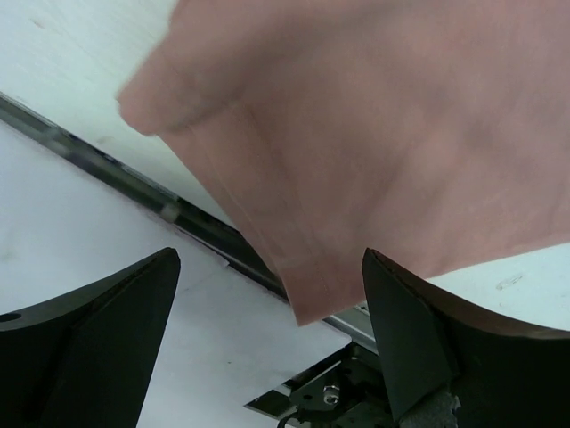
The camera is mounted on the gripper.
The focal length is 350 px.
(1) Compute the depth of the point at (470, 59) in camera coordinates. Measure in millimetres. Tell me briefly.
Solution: In this image, the depth of the point at (470, 59) is roughly 120 millimetres.
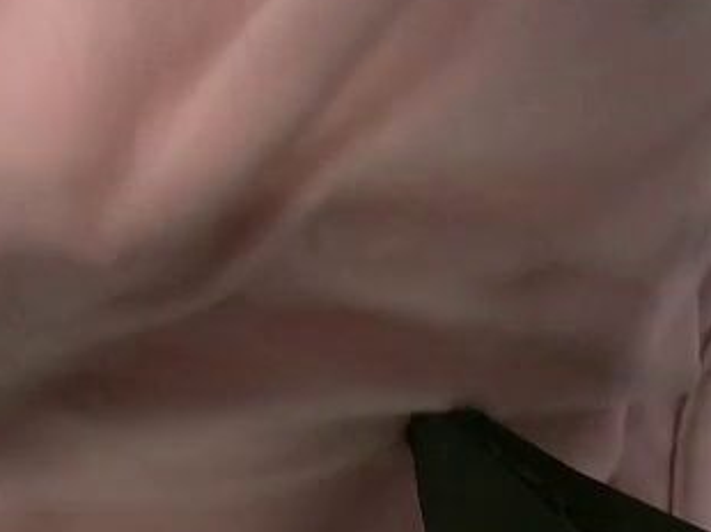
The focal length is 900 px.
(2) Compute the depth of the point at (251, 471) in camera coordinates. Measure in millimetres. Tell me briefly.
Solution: In this image, the depth of the point at (251, 471) is roughly 143 millimetres.
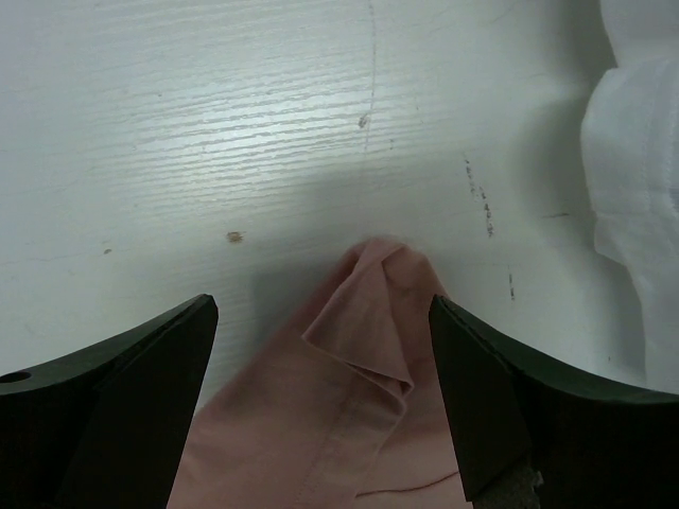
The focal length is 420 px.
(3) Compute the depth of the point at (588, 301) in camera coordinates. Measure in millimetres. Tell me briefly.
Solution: In this image, the depth of the point at (588, 301) is roughly 194 millimetres.
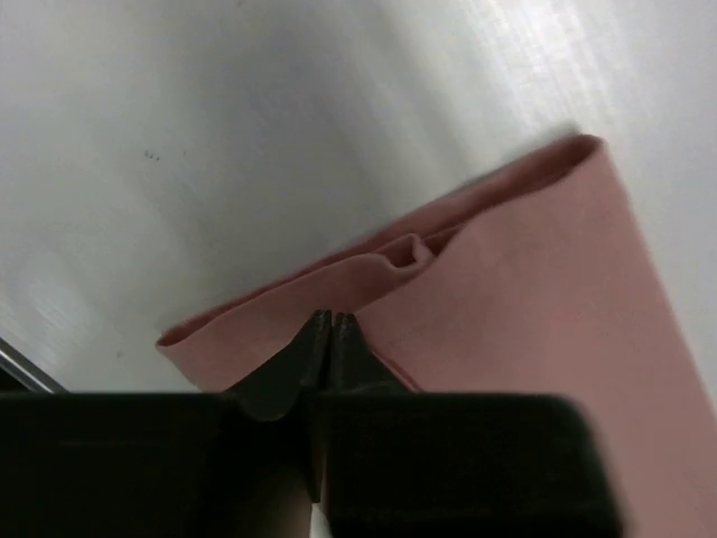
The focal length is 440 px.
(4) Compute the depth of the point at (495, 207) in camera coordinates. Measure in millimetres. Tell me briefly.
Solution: In this image, the depth of the point at (495, 207) is roughly 147 millimetres.
